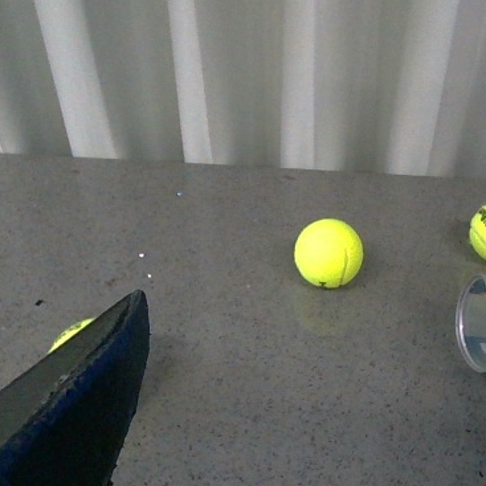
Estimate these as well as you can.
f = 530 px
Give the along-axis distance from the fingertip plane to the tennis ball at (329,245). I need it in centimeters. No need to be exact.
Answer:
33 cm
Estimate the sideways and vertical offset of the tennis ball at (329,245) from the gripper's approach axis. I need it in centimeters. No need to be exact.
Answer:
right by 1 cm, down by 21 cm
